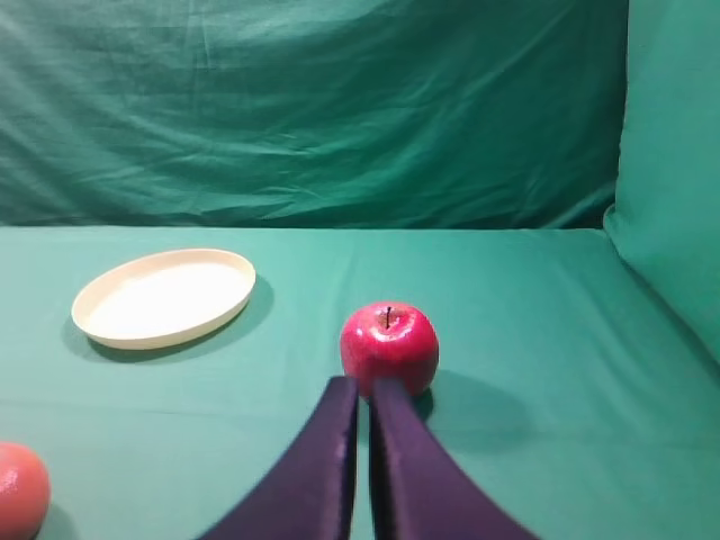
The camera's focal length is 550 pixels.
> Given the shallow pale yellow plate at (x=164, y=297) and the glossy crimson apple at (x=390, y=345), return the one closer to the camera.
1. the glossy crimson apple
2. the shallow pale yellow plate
1. the glossy crimson apple
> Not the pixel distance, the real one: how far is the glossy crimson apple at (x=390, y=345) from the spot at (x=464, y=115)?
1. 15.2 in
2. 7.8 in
1. 15.2 in
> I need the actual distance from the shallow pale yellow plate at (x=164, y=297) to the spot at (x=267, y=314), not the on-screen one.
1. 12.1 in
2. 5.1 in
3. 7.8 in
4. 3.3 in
2. 5.1 in
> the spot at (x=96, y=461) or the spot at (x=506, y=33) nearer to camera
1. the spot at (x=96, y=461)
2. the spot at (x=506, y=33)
1. the spot at (x=96, y=461)
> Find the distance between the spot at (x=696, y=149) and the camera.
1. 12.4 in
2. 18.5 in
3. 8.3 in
2. 18.5 in
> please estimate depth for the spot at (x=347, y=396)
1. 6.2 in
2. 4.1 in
2. 4.1 in
